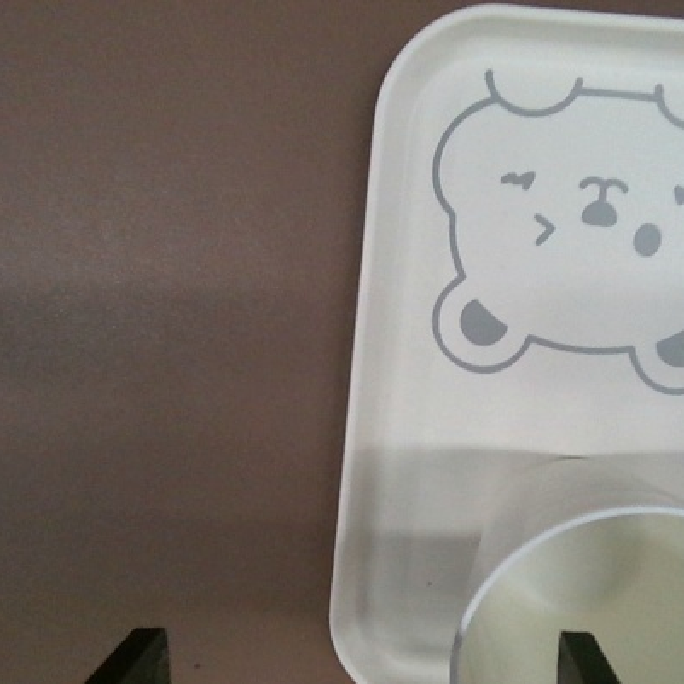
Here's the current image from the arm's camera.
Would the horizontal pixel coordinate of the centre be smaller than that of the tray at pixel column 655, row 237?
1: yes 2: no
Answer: 1
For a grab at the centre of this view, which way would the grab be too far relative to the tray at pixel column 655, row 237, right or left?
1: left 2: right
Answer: 1
